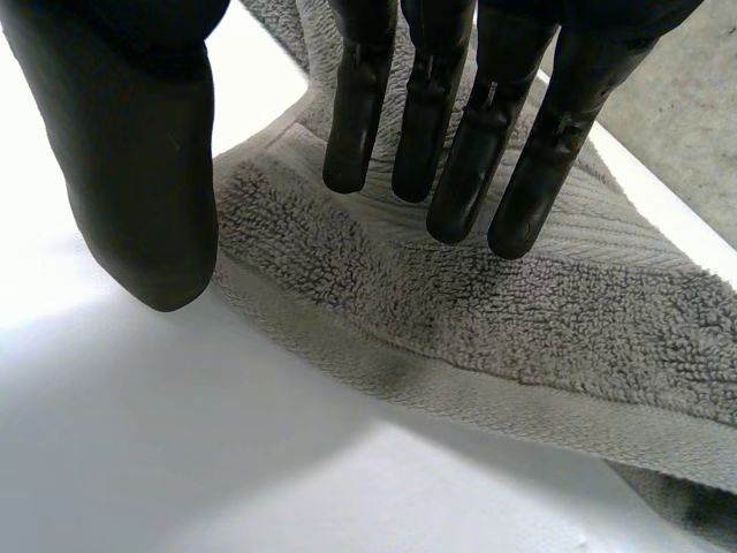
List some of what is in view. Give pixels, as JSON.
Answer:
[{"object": "hem band", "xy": [518, 413]}]

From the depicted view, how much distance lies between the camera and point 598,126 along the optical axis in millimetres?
591

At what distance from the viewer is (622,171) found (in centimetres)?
50.8

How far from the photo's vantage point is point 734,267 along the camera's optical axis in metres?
0.48

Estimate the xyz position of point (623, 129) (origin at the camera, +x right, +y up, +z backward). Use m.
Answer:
(0.335, 0.185, -0.581)

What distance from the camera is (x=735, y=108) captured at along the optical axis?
0.50 meters

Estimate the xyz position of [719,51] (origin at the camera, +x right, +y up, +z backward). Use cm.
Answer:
(39.7, 24.8, -50.4)

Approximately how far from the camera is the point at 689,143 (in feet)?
1.76

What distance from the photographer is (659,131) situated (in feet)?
1.82

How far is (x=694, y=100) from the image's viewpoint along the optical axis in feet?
1.73

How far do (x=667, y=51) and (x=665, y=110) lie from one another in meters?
0.07

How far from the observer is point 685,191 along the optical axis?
54.7cm
